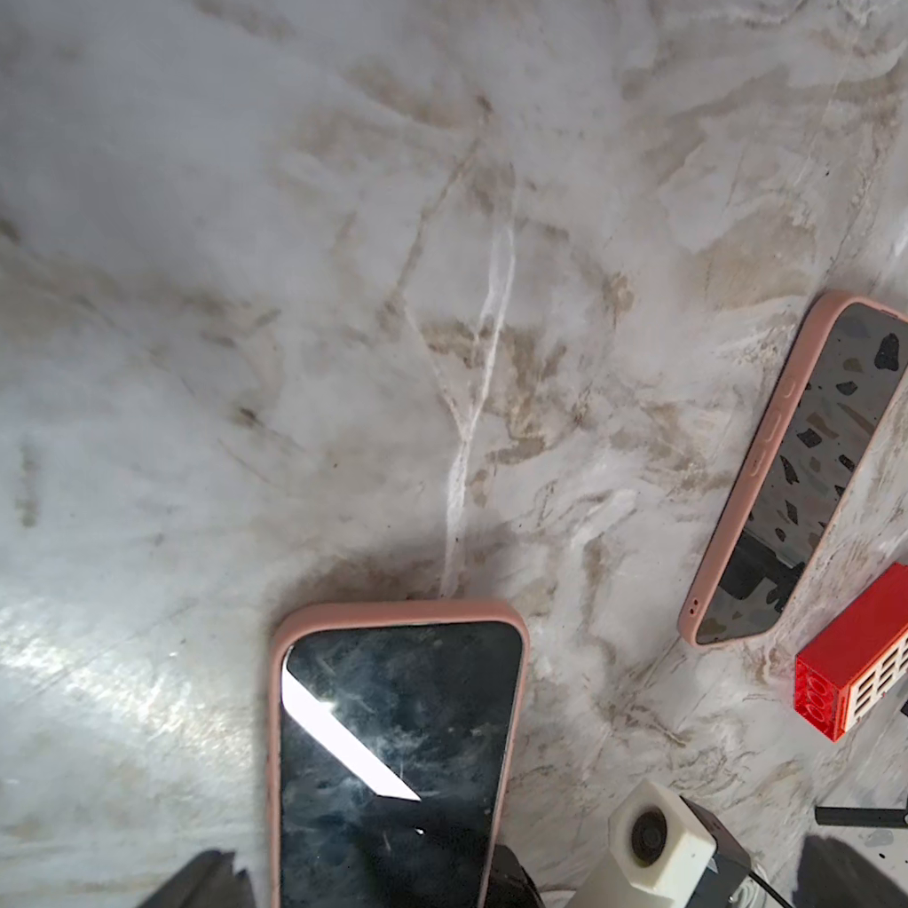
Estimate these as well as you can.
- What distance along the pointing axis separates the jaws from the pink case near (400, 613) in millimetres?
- Approx. 76 millimeters.
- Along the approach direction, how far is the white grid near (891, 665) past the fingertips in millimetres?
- That'd be 242 millimeters.
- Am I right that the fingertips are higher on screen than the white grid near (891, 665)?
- No.
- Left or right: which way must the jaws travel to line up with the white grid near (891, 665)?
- Going by the photo, right.
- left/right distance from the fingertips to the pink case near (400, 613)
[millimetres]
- Roughly 34 millimeters left for the pink case near (400, 613).
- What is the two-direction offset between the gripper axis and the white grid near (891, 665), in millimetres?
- The sideways and vertical offset from the gripper's axis to the white grid near (891, 665) is 235 millimeters right and 152 millimeters down.
